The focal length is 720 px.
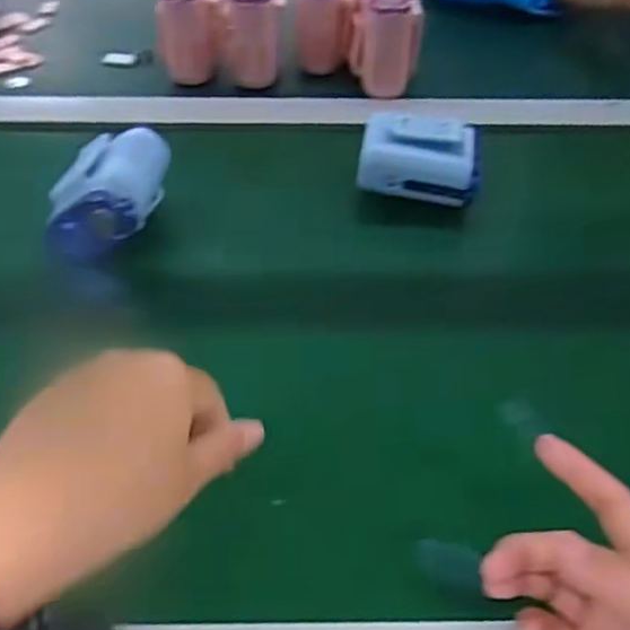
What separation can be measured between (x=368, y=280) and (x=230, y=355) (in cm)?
12.7

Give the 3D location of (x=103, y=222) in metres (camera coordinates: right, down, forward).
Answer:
(-0.134, -0.058, 0.456)

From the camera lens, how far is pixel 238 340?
58.8 cm

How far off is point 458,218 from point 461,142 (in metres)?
0.056

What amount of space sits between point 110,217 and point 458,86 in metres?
0.634

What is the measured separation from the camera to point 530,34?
0.869m

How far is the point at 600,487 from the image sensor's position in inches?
11.61

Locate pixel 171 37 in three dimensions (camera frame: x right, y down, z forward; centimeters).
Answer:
(-12.5, -24.1, 62.4)

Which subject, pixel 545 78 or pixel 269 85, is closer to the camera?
pixel 269 85

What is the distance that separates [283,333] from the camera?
58.7 centimetres

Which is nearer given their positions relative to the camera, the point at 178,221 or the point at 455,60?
the point at 178,221

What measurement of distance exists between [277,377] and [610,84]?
55.1 cm

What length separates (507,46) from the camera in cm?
88.9

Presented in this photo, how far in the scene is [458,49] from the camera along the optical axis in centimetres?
92.9

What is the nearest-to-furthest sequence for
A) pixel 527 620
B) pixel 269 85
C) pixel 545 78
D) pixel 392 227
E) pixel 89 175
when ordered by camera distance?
1. pixel 527 620
2. pixel 89 175
3. pixel 392 227
4. pixel 269 85
5. pixel 545 78

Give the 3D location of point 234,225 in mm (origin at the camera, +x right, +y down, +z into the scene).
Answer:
(-69, -76, 612)

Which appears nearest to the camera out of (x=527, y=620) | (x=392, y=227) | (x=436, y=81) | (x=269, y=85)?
(x=527, y=620)

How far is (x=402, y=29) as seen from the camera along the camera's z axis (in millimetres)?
606

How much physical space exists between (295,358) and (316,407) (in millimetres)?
43

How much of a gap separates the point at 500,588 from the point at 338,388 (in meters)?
0.303

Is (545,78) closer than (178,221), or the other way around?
(178,221)

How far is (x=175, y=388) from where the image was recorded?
25.3 cm

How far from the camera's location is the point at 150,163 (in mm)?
484
